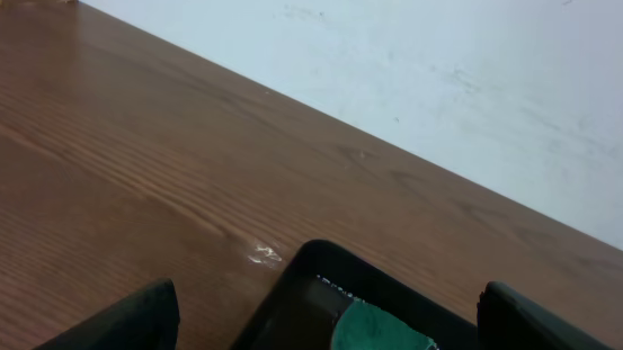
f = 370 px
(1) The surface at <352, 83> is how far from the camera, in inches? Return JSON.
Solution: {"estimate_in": 22.2}
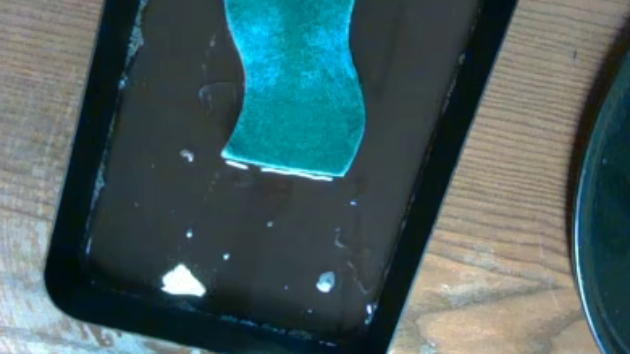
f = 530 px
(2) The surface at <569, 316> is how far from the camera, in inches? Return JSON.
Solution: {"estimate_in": 13.2}
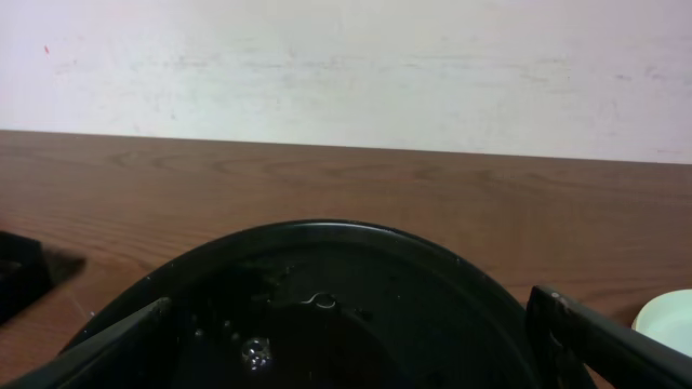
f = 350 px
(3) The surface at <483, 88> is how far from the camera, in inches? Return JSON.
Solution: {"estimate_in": 21.9}
